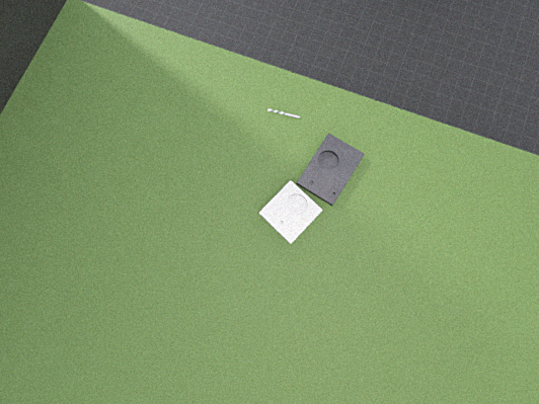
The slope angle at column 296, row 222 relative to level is 0°.
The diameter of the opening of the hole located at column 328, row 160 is 35 millimeters.
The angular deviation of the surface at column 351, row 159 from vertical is 90°.
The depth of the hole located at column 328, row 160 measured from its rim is 10 millimeters.
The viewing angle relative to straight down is 9°.
